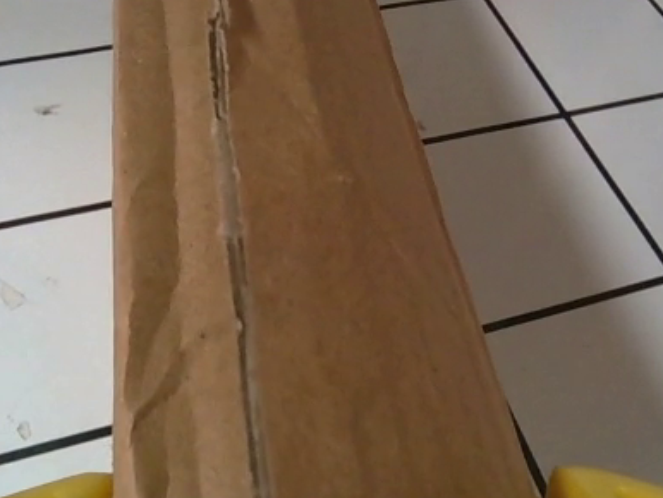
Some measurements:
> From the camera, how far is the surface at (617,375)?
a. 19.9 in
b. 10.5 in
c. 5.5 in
b
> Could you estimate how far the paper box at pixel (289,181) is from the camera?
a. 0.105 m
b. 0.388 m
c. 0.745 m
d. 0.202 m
a
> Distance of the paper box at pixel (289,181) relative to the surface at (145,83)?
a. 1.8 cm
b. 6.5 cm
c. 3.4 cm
c
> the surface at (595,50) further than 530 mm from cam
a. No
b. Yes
a
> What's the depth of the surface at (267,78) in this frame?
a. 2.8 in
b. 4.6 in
b
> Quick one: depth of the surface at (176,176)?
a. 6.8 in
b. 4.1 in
b
